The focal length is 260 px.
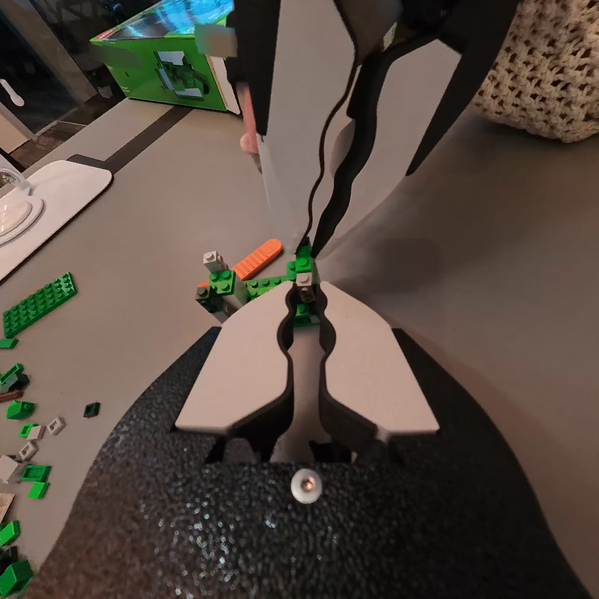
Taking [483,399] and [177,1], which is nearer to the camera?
[483,399]

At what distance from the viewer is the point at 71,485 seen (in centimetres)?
15.5

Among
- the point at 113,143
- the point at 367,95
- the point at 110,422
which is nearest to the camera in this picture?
the point at 367,95

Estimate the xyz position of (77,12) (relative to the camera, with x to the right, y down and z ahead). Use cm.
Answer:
(-174.2, -226.1, 215.1)

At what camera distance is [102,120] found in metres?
0.448

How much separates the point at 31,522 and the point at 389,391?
0.713ft

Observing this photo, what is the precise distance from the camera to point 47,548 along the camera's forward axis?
141 millimetres

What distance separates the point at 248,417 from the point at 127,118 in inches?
21.59

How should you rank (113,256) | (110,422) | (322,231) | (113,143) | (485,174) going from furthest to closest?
(113,143), (113,256), (485,174), (110,422), (322,231)

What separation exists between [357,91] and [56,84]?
165.92 inches

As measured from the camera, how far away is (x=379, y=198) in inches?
4.65

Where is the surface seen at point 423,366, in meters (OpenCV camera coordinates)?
(0.038, 0.021, 0.079)

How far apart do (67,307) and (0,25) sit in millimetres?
3984

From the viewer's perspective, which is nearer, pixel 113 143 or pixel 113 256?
pixel 113 256

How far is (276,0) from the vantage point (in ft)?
0.253

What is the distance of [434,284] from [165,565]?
176 mm

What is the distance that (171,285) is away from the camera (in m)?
0.221

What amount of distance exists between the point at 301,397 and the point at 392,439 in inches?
3.77

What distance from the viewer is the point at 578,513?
102 mm

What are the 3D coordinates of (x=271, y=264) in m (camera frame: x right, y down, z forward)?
(-0.021, -0.027, 0.208)

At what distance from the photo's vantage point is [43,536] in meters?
0.144

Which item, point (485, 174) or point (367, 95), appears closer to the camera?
point (367, 95)

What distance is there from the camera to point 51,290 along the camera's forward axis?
0.807 feet
